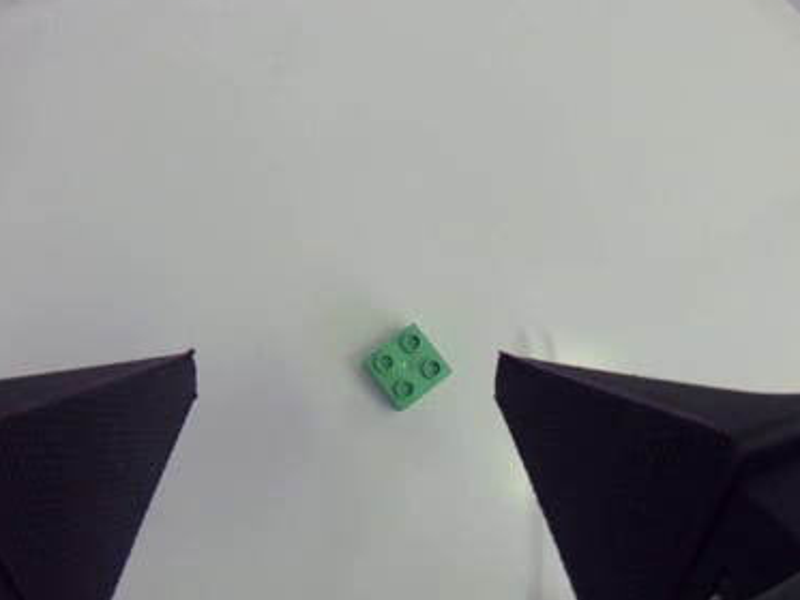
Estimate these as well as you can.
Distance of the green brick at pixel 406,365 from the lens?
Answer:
9.0 in
